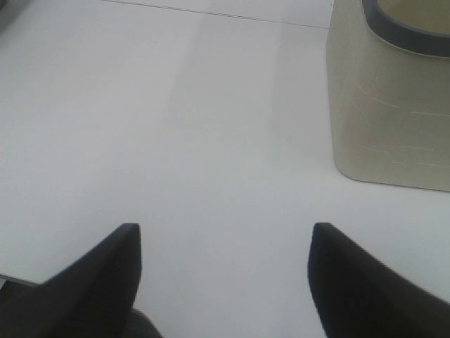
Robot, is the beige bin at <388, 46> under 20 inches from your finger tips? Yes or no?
yes
